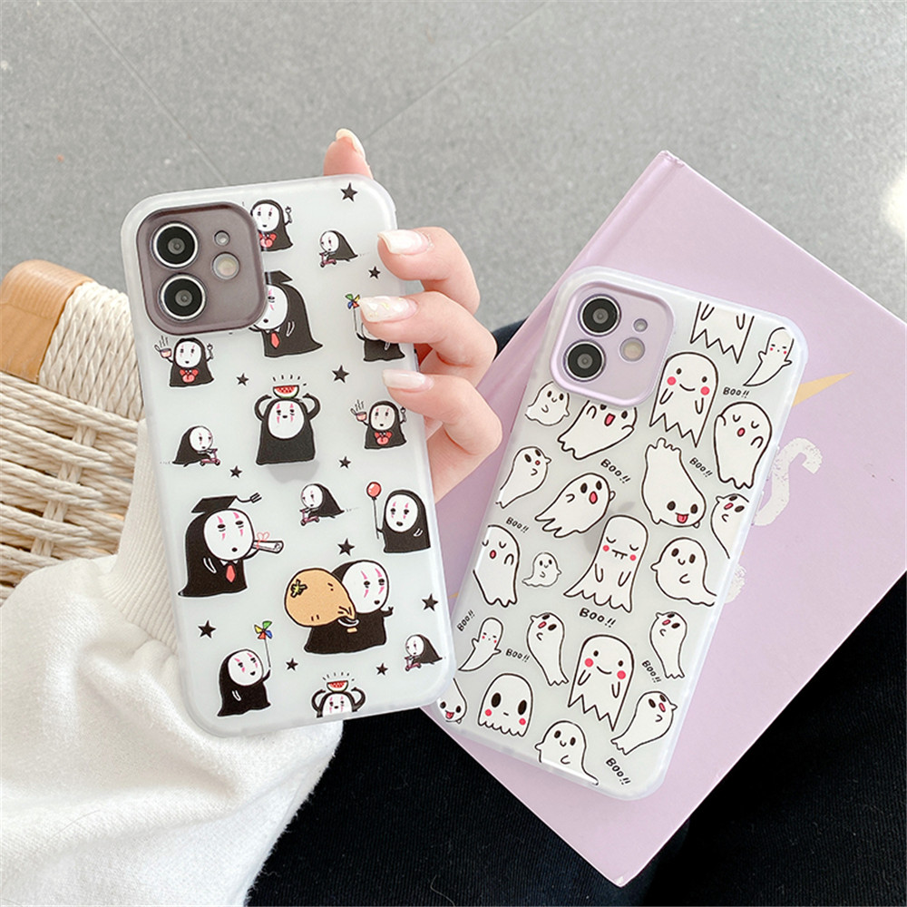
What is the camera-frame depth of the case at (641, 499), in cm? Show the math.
Opposite edges: (693, 292), (535, 764)
Physical size parallel to the image plane ≈ 15.2 cm
Size in the image = √((693 - 535)² + (764 - 292)²) = 498 px
Focal length ≈ 910 px
Distance from the camera = focal length × physical size / size in the image = 910 × 15.2 / 498 = 27.8 cm
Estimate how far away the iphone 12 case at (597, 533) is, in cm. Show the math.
Opposite edges: (694, 292), (533, 764)
Physical size parallel to the image plane ≈ 15.2 cm
Size in the image = √((694 - 533)² + (764 - 292)²) = 499 px
Distance from the camera = focal length × physical size / size in the image = 910 × 15.2 / 499 = 27.7 cm
